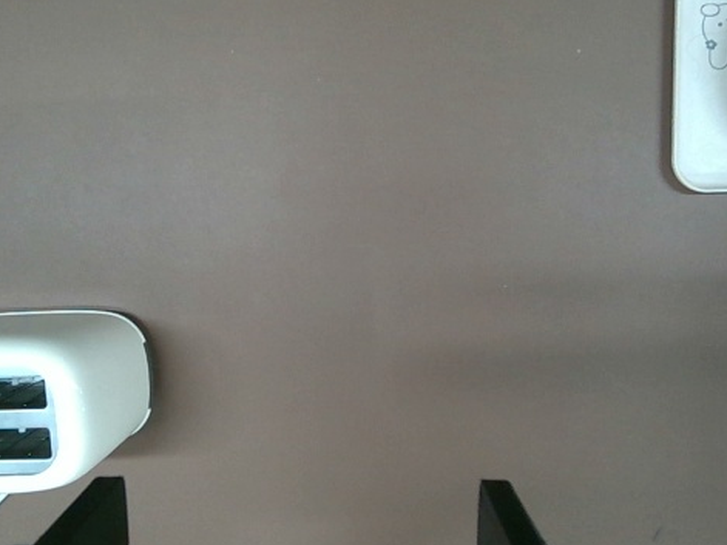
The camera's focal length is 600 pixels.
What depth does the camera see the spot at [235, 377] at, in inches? about 24.5 in
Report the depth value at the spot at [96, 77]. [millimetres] about 598 mm
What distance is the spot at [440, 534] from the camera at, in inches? about 25.2 in
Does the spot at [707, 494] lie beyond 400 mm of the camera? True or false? true
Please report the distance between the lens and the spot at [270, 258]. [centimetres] about 61.5 cm
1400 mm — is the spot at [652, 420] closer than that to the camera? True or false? true
